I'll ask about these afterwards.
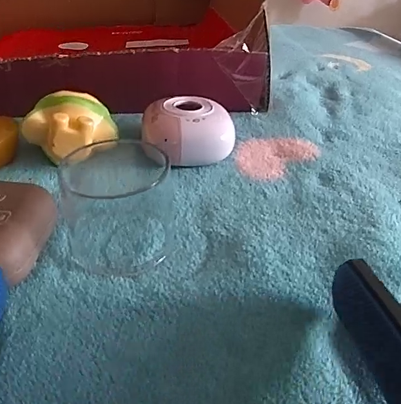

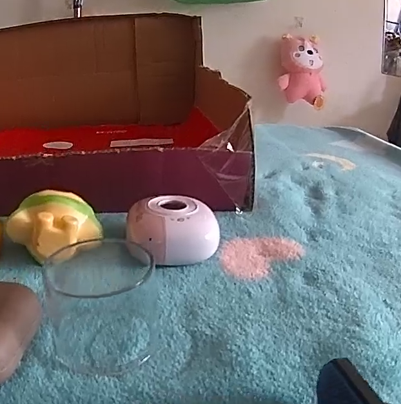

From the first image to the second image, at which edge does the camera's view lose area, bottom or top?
Bottom

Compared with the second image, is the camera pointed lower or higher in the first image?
Lower

